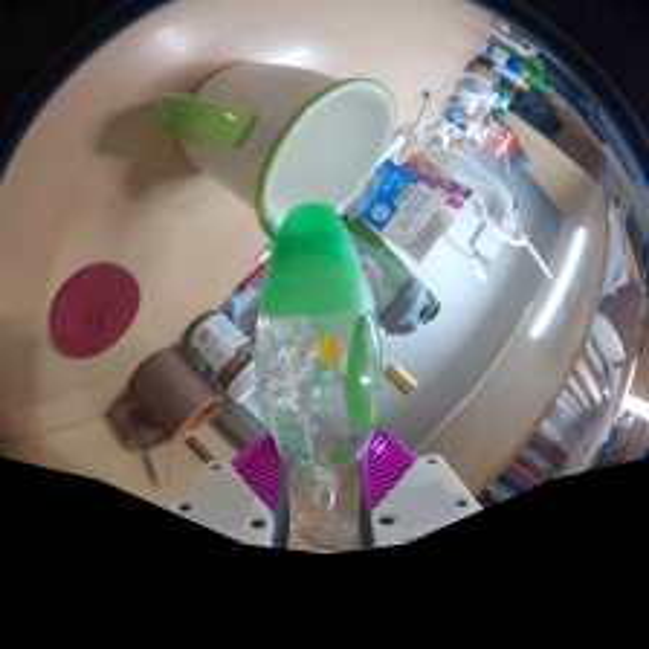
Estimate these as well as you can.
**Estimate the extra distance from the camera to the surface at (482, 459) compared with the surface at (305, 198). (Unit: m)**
About 0.147 m

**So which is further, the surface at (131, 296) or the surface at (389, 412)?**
The surface at (389, 412)

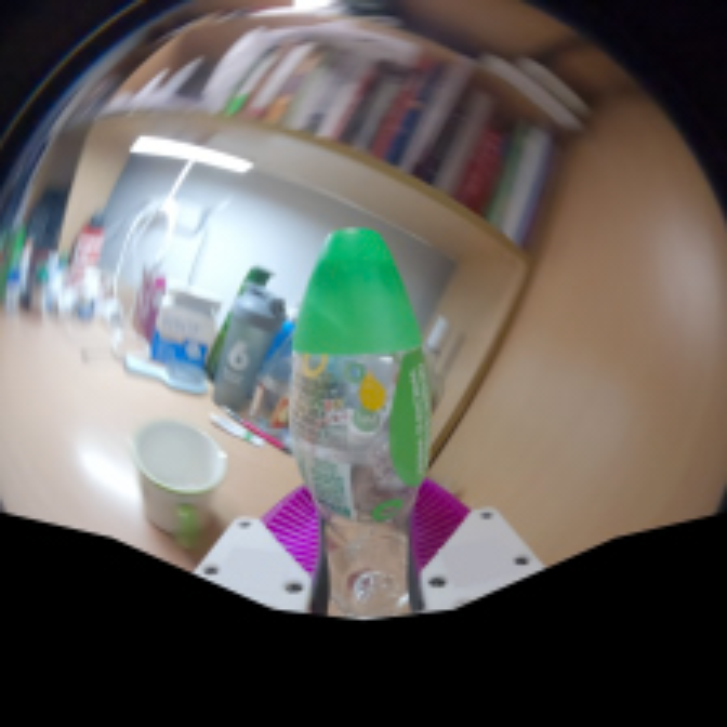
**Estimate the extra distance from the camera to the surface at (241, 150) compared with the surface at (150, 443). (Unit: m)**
About 0.146 m

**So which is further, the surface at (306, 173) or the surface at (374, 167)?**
The surface at (306, 173)

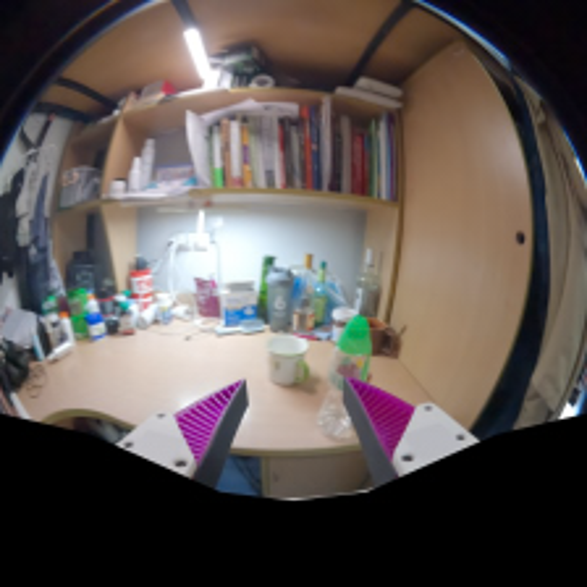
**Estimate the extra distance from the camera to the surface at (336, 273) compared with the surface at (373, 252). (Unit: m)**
About 0.249 m

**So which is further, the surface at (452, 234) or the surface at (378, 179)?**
The surface at (378, 179)

